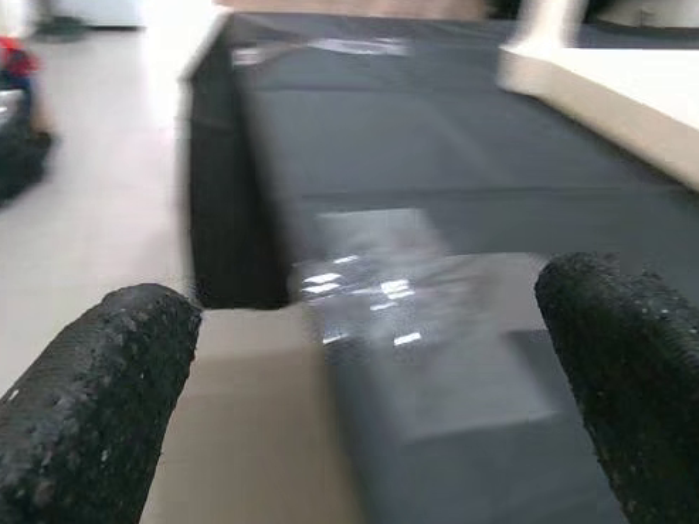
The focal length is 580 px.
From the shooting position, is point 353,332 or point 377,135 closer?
point 353,332

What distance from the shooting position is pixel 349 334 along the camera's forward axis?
0.230m

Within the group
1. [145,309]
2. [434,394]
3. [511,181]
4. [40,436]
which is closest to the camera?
[40,436]

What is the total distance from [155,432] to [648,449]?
66mm

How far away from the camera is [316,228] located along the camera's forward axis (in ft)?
0.983

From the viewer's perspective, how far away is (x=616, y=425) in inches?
3.16

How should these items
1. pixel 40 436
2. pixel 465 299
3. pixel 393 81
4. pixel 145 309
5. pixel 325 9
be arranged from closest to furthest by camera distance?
pixel 40 436
pixel 145 309
pixel 465 299
pixel 393 81
pixel 325 9

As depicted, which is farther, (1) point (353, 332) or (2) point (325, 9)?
(2) point (325, 9)

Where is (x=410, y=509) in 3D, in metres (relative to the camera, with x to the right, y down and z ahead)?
(0.017, 0.071, 0.168)

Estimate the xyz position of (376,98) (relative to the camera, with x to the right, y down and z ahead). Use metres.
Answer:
(0.023, -0.137, 0.485)

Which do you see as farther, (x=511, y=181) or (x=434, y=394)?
(x=511, y=181)

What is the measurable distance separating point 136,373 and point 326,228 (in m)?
0.225

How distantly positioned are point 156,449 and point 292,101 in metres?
0.413

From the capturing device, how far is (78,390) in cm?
6.6

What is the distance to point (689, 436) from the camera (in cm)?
6.6

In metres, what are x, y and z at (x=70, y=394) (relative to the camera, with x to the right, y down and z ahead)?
(-0.032, 0.015, 0.065)

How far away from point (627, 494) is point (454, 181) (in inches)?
11.54

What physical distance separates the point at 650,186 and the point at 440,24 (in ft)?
1.529

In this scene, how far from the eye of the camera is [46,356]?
7.5 cm

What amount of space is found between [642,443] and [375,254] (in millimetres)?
210

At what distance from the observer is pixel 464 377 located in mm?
214

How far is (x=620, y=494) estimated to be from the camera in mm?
82

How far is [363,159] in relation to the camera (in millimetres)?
377
